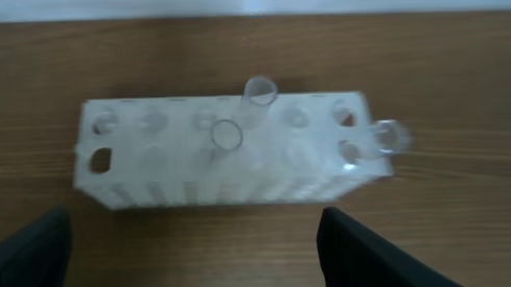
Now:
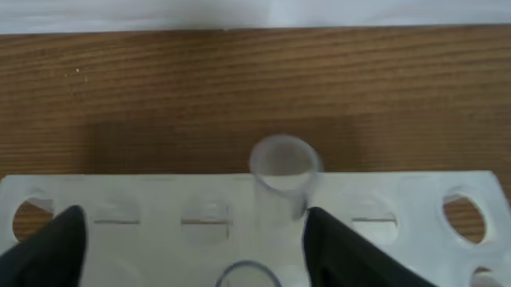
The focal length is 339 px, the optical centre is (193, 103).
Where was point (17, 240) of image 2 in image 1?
[98, 135]
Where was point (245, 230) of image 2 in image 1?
[227, 123]
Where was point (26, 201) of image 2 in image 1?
[98, 117]
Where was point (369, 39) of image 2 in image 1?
[314, 23]
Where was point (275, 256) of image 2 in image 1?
[243, 135]
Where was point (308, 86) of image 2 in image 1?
[270, 56]
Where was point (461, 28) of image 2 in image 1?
[379, 15]
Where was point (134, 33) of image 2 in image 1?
[142, 20]
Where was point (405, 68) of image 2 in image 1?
[338, 43]
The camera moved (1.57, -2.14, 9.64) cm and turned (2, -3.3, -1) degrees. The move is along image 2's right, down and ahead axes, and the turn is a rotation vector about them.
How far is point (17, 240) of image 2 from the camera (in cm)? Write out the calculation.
Same point in image 1: (98, 135)
Lens distortion: small
With the camera's turn undone = (98, 135) rotated by (-2, 3.3, 1) degrees = (118, 145)
Disparity in x = 118 - 17 = 101 px
Pixels from centre = 118 - 193 = -75 px
Depth = (focal length × move right - pixels from centre × move ahead) / disparity = (339 × 1.57 - (-75) × 9.64) / 101 = (532.23 - (-723)) / 101 = 1255.23 / 101 = 12.4 cm
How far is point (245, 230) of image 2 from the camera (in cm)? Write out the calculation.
Same point in image 1: (227, 123)
Lens distortion: small
With the camera's turn undone = (227, 123) rotated by (-2, 3.3, 1) degrees = (247, 136)
Disparity in y = 136 - 230 = -94 px
Pixels from centre = 136 - 103 = 33 px
Depth = (focal length × move down - pixels from centre × move ahead) / disparity = (339 × (-2.14) - 33 × 9.64) / (-94) = (-725.46 - 318.12) / (-94) = -1043.58 / (-94) = 11.1 cm
